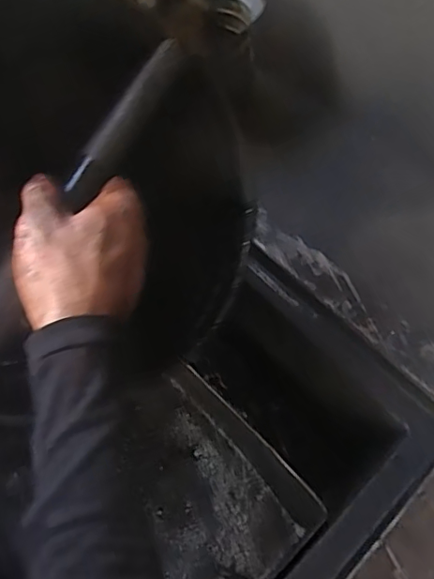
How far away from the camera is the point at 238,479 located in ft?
2.16

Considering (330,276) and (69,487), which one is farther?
(330,276)

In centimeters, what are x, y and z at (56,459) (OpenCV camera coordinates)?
(-7.5, 7.5, 24.3)

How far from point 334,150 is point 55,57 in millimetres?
376

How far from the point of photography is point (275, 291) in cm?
62.3

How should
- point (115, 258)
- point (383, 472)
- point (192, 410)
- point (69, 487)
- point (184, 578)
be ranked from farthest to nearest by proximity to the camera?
point (192, 410)
point (184, 578)
point (383, 472)
point (115, 258)
point (69, 487)

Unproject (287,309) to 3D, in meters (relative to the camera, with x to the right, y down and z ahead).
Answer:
(0.074, 0.016, 0.626)

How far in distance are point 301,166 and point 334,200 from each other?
6.2 centimetres

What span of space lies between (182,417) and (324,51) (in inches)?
19.19

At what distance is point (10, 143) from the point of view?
527 mm

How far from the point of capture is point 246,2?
610 millimetres

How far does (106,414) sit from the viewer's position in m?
0.24

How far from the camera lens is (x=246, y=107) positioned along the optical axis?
2.281 ft

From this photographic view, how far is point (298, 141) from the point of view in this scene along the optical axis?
27.30 inches

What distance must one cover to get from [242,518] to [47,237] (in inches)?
18.83

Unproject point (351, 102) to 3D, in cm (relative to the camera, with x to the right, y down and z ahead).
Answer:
(16.3, -23.8, 66.3)

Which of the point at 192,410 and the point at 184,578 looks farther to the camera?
the point at 192,410

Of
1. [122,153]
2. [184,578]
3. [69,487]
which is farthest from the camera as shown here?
[184,578]

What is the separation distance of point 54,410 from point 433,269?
1.636 feet

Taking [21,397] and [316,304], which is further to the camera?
[316,304]

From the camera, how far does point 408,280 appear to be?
0.64 metres

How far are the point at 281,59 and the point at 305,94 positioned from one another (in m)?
0.05

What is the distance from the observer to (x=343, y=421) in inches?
28.10
